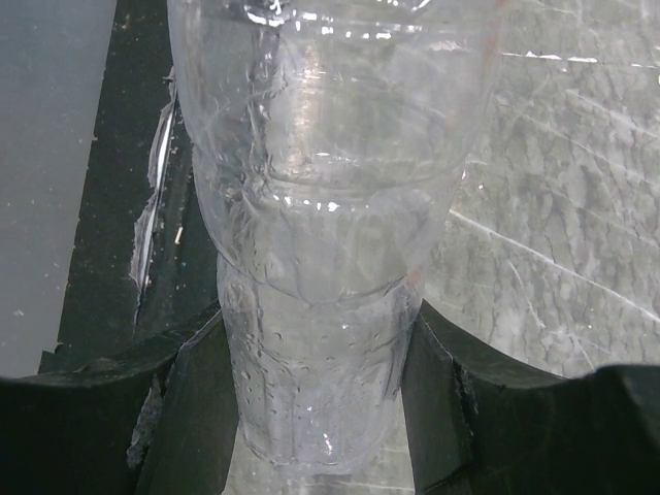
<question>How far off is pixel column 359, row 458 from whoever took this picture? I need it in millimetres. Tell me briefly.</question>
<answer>143mm.</answer>
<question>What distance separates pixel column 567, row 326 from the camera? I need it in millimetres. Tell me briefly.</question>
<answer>It's 250mm away.</answer>
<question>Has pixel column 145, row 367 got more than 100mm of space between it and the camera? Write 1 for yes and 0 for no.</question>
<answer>0</answer>
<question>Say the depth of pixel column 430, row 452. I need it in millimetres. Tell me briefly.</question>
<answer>Depth: 92mm.</answer>
